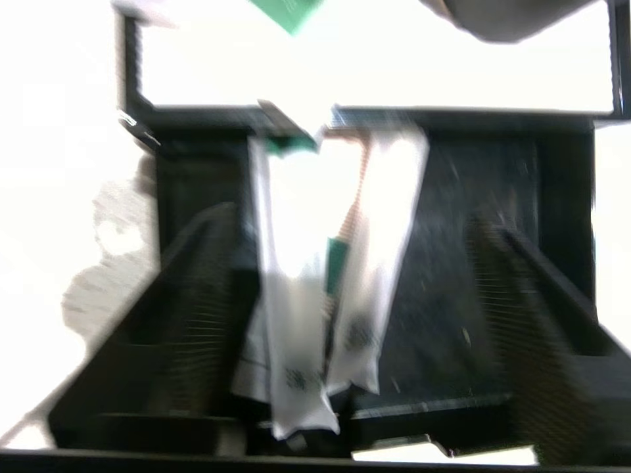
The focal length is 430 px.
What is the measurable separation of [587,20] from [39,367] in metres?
0.319

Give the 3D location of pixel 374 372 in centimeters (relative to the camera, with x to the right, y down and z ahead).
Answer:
(3.1, 7.1, 22.3)

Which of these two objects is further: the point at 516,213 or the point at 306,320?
the point at 516,213

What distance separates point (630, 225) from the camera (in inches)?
10.23

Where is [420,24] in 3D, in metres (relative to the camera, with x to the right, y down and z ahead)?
(0.048, -0.096, 0.193)

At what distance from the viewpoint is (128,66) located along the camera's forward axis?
0.167 metres

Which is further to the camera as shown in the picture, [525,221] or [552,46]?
[525,221]

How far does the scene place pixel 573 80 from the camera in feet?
0.649

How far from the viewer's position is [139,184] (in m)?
0.220

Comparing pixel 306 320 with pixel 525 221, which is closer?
pixel 306 320

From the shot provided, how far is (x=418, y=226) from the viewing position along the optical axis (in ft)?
0.783

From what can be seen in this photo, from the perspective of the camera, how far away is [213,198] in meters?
0.224

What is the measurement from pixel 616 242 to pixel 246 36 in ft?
0.806

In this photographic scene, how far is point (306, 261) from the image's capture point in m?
0.203

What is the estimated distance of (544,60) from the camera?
199mm

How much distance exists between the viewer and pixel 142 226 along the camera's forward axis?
0.220 meters

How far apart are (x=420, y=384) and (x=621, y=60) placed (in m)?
0.189

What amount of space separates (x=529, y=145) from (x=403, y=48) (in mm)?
109

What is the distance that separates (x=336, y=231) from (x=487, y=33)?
115mm

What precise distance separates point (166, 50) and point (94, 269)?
11.4 cm

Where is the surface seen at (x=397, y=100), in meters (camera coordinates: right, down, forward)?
(0.036, -0.059, 0.186)
